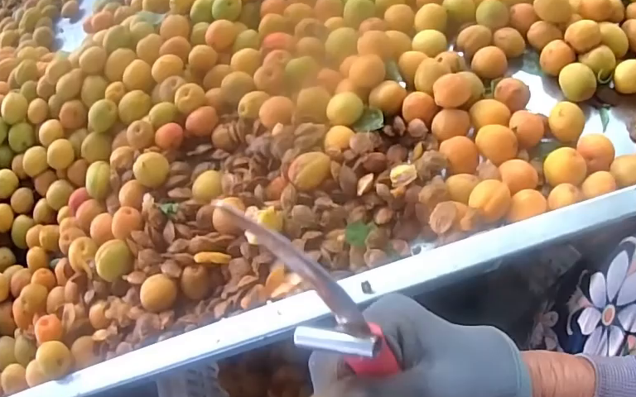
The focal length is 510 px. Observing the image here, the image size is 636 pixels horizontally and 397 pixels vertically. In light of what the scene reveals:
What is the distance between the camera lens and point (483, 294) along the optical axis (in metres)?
0.795

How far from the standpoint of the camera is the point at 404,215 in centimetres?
44.9

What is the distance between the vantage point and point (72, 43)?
84.3cm

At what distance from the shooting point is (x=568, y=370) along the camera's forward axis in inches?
8.70
